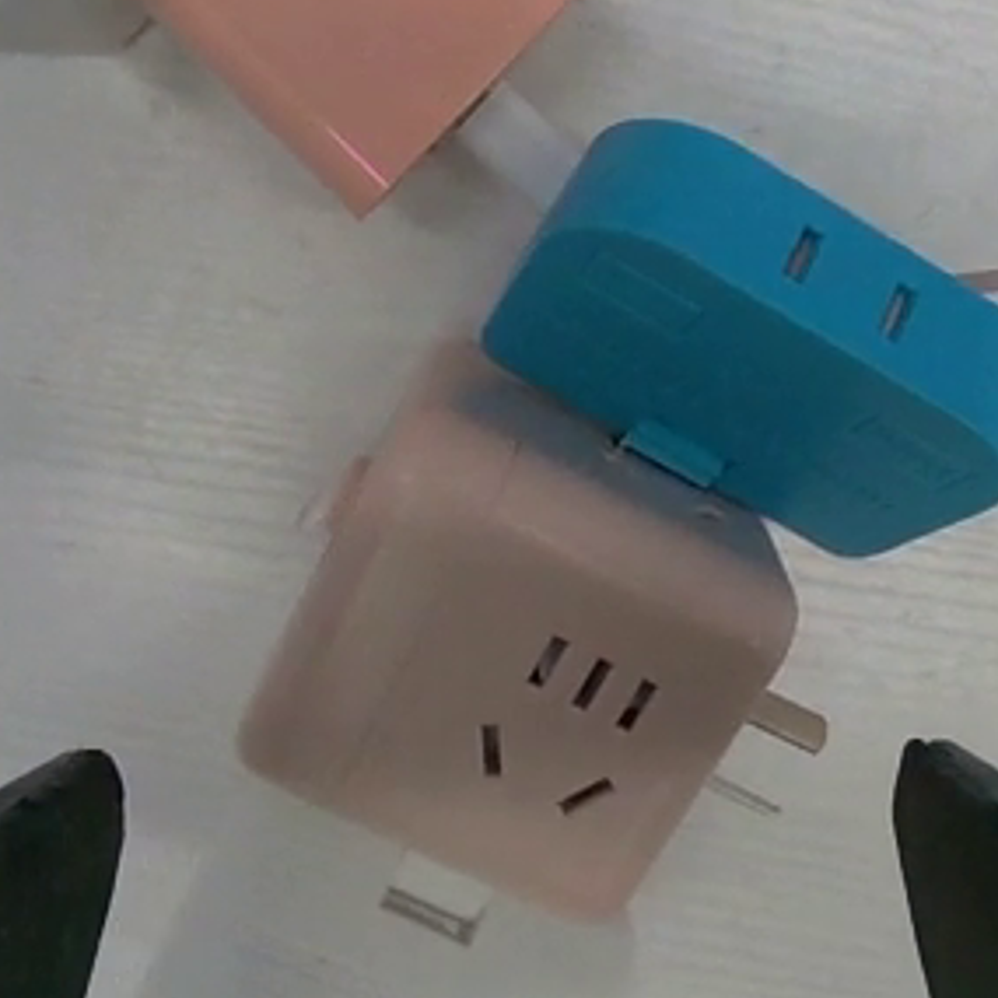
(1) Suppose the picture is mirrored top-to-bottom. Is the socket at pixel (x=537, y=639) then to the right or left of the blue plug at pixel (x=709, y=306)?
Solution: Left.
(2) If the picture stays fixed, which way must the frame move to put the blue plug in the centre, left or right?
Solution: Right.
